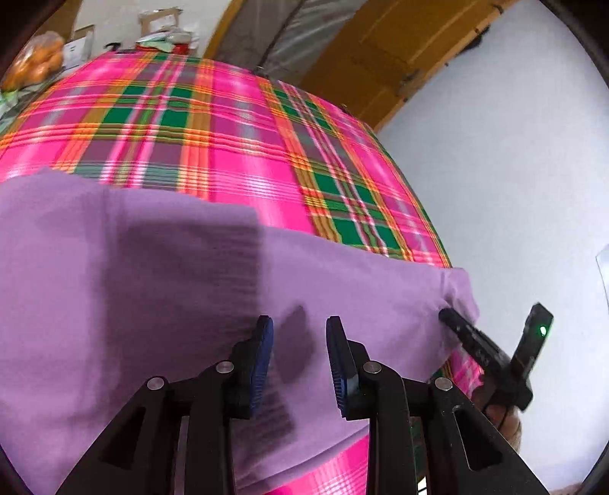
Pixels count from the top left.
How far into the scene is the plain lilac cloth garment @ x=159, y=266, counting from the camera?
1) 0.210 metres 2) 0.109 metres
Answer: 2
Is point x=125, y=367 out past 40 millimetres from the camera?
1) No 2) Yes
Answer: 2
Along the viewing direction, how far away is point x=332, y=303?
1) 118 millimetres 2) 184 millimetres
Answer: 2
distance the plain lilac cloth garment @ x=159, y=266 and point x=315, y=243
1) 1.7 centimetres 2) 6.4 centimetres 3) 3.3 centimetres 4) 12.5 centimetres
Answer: 4
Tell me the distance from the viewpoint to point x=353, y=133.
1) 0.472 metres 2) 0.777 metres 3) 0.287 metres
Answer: 1
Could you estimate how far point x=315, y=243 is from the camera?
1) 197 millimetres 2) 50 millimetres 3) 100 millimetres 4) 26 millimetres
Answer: 1
